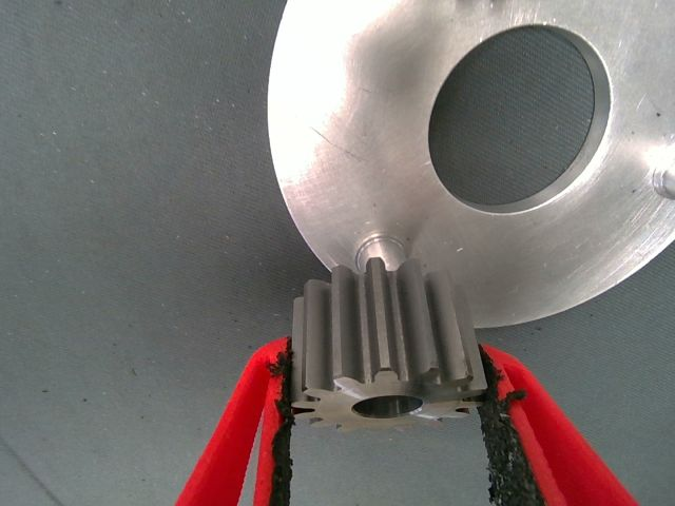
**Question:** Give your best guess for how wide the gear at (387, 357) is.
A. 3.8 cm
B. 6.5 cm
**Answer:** A

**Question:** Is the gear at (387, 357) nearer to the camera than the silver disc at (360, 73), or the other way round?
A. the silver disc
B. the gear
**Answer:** B

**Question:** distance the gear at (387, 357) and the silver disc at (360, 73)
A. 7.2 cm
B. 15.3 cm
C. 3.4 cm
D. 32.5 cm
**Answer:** A

